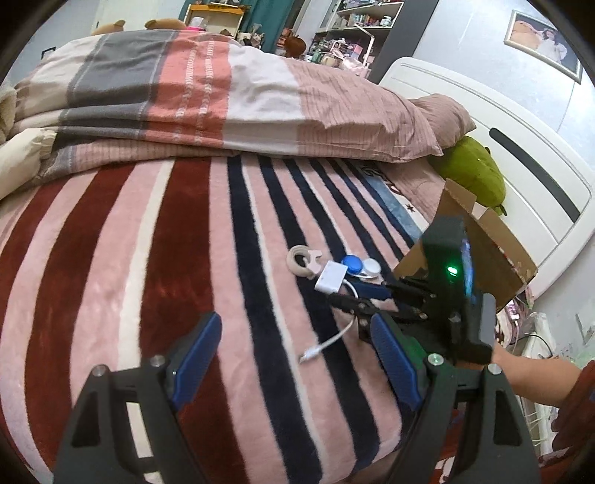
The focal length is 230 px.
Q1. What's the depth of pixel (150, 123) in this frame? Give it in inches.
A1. Around 11.8 in.

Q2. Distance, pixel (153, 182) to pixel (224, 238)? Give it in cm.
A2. I get 17.1 cm.

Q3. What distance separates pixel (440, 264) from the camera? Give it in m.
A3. I'd estimate 0.136 m.

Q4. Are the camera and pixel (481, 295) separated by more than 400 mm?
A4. no

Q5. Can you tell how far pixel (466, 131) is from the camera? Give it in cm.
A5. It's 57.2 cm away.

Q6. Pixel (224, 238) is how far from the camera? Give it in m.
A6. The depth is 0.279 m.

